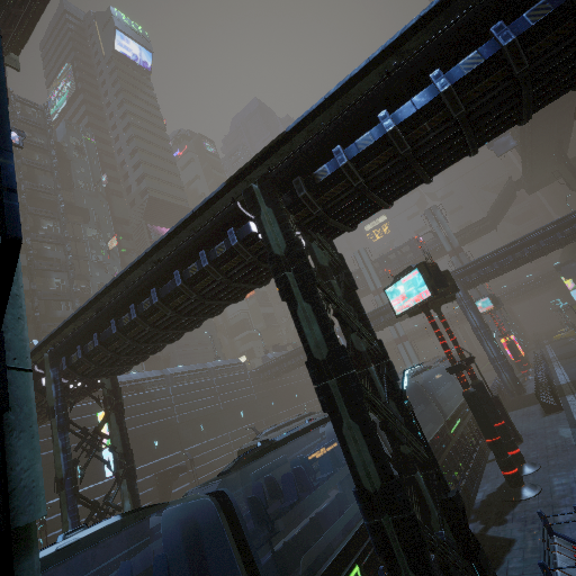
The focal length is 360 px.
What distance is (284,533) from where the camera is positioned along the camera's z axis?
1180cm

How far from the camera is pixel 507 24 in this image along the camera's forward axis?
7.26 meters

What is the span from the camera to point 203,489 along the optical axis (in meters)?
34.8

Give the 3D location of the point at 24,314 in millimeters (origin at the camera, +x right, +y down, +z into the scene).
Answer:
(-1892, 181, 2601)

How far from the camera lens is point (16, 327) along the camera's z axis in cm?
247

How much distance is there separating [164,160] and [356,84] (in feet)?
221

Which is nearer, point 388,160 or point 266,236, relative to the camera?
point 388,160

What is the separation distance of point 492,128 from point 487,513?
13.2 metres

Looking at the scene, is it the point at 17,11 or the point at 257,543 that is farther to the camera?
the point at 17,11

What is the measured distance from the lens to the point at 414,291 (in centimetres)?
1586

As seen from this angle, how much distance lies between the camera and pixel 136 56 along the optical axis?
74.3m

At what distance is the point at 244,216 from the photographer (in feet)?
35.3

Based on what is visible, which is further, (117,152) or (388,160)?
(117,152)

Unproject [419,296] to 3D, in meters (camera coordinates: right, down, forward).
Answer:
(5.70, 0.32, 15.69)

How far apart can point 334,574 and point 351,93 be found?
11931 millimetres

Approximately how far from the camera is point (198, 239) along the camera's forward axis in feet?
37.6

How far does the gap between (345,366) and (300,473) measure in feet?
14.7

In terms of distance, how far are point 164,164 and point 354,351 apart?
6612cm

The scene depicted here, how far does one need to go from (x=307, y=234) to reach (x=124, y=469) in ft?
46.7

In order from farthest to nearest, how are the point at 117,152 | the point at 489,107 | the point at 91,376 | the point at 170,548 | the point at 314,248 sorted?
1. the point at 117,152
2. the point at 91,376
3. the point at 314,248
4. the point at 170,548
5. the point at 489,107

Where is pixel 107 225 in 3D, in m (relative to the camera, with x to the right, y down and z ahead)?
(-28.17, -9.91, 55.79)

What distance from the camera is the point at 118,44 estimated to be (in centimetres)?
7093

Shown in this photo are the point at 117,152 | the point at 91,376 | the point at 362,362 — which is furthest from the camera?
the point at 117,152
